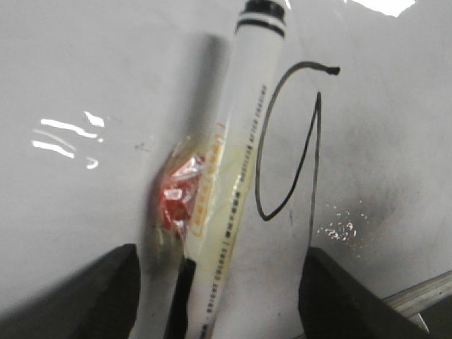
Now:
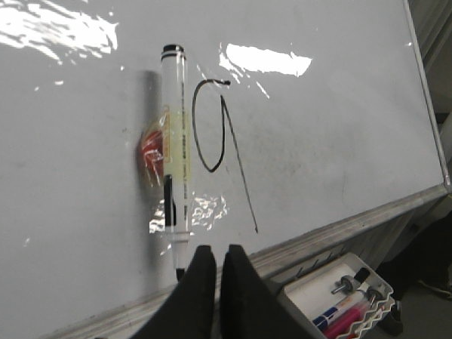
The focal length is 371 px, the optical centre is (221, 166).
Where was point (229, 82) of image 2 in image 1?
[338, 69]
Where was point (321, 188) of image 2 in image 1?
[408, 241]
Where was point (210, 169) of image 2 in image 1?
[266, 216]
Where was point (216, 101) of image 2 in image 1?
[308, 102]
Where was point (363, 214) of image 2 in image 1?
[445, 274]
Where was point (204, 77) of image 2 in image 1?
[302, 57]
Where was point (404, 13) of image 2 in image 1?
out of view
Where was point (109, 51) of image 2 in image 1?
out of view
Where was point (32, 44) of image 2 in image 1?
out of view
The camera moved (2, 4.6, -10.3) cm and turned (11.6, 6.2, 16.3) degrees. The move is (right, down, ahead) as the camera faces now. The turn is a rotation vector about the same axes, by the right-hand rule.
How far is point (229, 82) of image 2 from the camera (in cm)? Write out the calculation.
Same point in image 1: (338, 69)
Lens distortion: small
Corrected for the turn = (338, 69) rotated by (-11.6, -6.2, -16.3) degrees = (273, 125)
Disparity in x = 273 − 229 = 44 px
Pixels from centre = 273 − 221 = 52 px
Depth = (focal length × move right − pixels from centre × move ahead) / disparity = (371 × 2 − 52 × (-10.3)) / 44 = (742 − (-535.6)) / 44 = 1277.6 / 44 = 29.0 cm
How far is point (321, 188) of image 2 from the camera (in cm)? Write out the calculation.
Same point in image 1: (408, 241)
Lens distortion: small
Corrected for the turn = (408, 241) rotated by (-11.6, -6.2, -16.3) degrees = (392, 265)
Disparity in y = 265 − 188 = 77 px
Pixels from centre = 265 − 166 = 99 px
Depth = (focal length × move down − pixels from centre × move ahead) / disparity = (371 × 4.6 − 99 × (-10.3)) / 77 = (1706.6 − (-1019.7)) / 77 = 2726.3 / 77 = 35.4 cm
